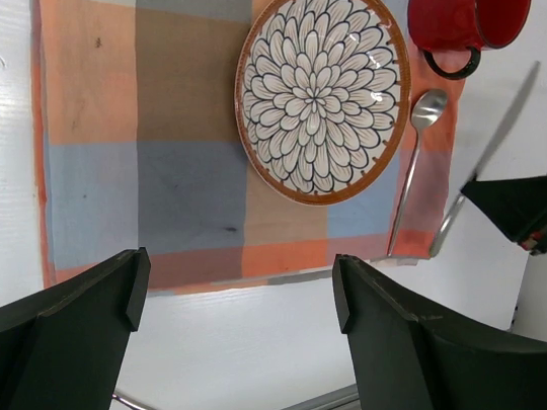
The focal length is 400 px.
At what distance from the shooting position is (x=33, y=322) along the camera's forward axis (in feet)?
0.259

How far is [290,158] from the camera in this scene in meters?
0.403

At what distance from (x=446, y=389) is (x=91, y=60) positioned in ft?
1.029

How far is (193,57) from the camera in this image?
1.099ft

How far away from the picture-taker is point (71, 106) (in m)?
0.292

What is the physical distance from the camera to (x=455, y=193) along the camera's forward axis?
1.870 ft

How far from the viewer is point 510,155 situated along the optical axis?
61.6 centimetres

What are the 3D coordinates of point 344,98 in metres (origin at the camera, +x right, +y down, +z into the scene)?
(0.074, -0.111, 0.423)

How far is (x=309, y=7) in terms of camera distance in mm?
366

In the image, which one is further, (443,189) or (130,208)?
(443,189)

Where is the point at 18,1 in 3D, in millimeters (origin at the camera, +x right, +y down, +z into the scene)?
(-176, -141, 268)

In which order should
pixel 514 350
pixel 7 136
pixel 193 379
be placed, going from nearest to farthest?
pixel 514 350
pixel 7 136
pixel 193 379

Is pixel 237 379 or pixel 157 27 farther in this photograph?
pixel 237 379

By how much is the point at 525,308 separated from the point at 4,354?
91.7 centimetres

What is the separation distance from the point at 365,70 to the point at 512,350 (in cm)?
40.3

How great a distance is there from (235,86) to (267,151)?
0.077m

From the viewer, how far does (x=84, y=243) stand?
0.321 meters

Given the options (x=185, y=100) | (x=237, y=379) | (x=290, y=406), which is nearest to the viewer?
(x=185, y=100)

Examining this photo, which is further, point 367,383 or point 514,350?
point 367,383

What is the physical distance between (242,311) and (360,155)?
0.695 feet

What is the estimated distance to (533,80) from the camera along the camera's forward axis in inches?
23.63

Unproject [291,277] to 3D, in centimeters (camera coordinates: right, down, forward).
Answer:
(2.0, 8.3, 44.9)

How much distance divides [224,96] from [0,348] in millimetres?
314
